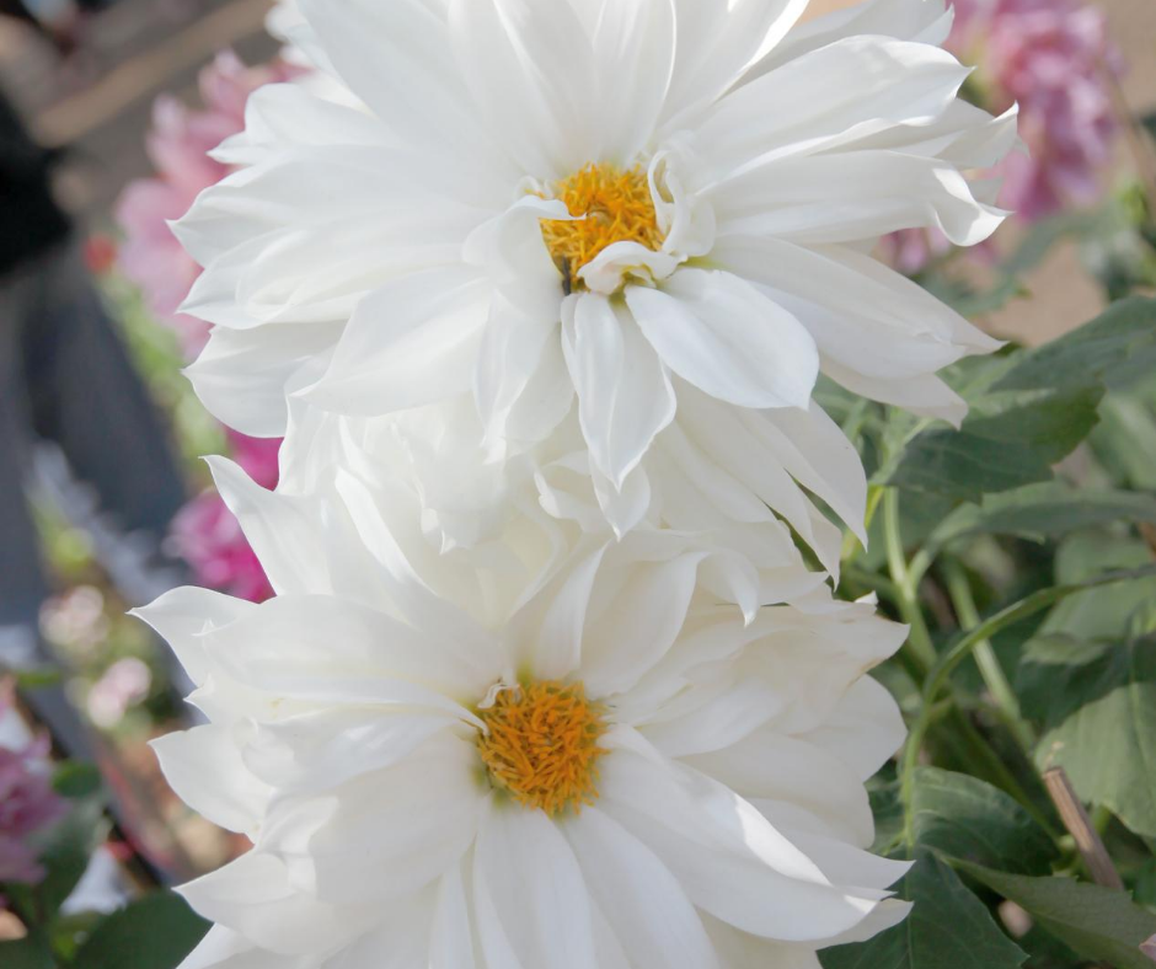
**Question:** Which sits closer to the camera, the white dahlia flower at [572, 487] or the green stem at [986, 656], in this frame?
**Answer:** white dahlia flower

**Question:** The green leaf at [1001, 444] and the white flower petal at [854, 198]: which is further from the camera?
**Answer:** green leaf

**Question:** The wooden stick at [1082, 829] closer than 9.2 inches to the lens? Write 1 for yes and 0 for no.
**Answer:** 0

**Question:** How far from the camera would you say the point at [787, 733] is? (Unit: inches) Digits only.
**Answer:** 14.2

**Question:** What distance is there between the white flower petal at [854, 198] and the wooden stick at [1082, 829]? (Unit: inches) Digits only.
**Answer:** 5.7

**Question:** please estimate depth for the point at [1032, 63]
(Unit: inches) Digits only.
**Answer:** 29.2

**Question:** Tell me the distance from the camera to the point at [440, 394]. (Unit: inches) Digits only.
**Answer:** 13.1

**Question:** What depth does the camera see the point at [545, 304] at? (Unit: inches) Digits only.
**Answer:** 13.6

